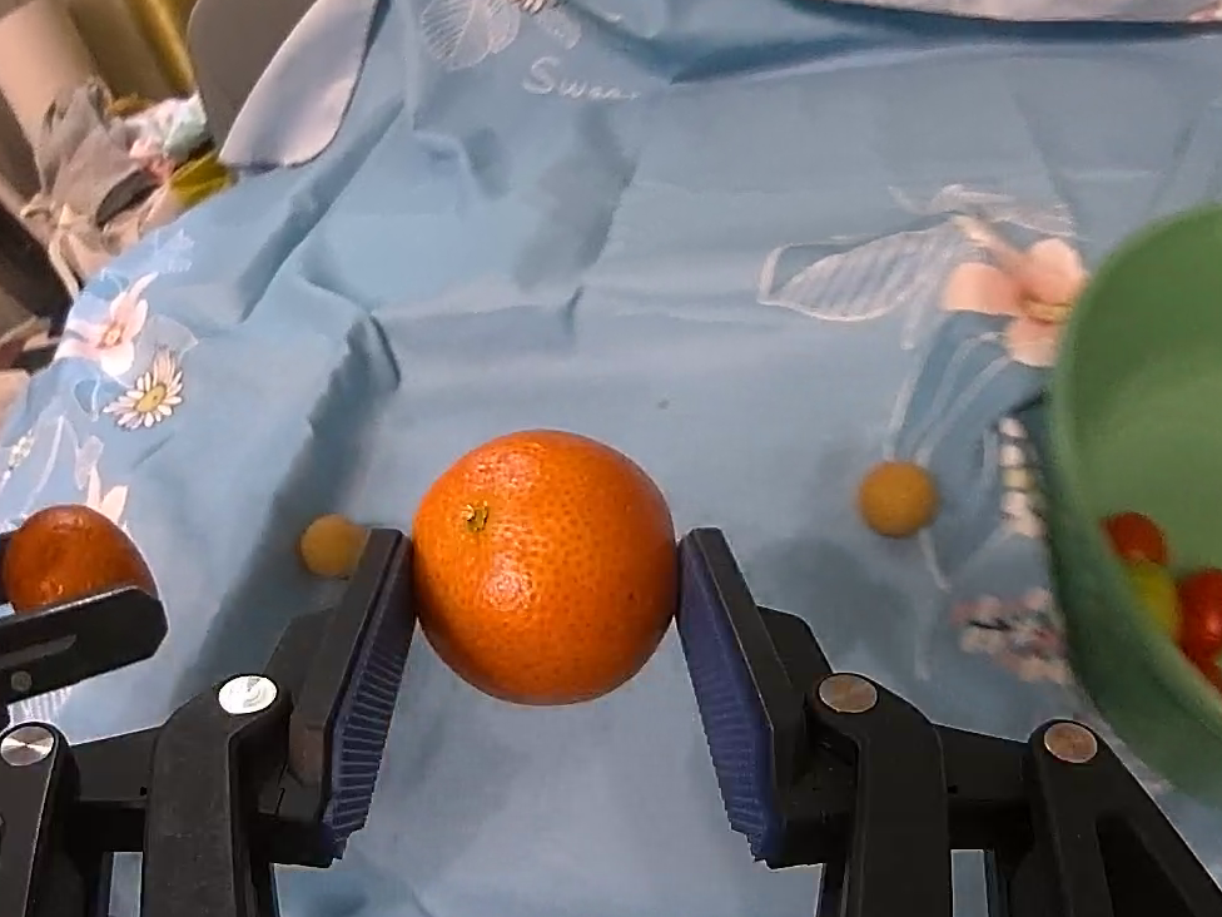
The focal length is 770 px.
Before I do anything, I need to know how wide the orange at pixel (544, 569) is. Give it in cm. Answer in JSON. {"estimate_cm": 4.0}
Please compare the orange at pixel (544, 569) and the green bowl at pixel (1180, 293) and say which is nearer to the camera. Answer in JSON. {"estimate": "orange"}
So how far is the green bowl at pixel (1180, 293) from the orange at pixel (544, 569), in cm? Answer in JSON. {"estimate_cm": 24.2}
